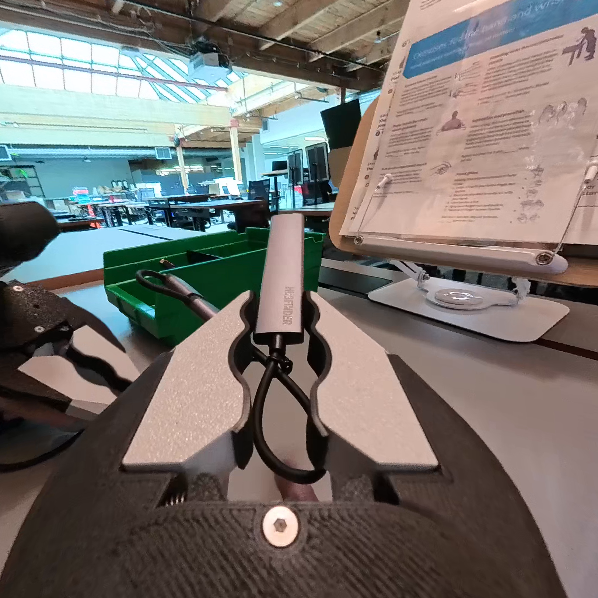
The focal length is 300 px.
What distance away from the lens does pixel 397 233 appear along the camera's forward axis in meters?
0.38

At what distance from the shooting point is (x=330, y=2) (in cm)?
457.2

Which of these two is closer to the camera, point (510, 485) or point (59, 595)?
point (59, 595)

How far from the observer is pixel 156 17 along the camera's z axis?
15.098ft

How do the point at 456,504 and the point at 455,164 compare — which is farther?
the point at 455,164

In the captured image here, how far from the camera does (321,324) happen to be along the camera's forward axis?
108mm

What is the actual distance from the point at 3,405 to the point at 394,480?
0.873 feet

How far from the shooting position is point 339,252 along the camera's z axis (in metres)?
3.04

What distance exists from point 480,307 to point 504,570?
1.422 ft

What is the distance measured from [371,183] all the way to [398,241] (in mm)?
112

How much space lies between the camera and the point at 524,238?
29.8cm

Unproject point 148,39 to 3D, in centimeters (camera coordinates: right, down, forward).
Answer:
(-227.4, -386.5, 461.6)

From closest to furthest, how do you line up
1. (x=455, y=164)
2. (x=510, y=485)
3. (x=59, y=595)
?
(x=59, y=595) → (x=510, y=485) → (x=455, y=164)

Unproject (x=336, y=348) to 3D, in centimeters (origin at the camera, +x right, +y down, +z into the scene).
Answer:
(1.2, 1.6, 9.6)

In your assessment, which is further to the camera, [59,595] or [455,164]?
[455,164]

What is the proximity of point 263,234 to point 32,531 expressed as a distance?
568 millimetres

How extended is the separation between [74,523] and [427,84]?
0.52 meters

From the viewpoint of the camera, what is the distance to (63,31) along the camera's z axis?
12.817 ft

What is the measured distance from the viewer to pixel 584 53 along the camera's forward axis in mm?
310

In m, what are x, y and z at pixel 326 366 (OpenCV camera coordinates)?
(0.008, 0.021, 0.088)

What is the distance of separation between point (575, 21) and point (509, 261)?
0.24 m

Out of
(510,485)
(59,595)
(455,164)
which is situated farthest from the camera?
(455,164)

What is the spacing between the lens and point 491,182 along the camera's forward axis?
0.34 m
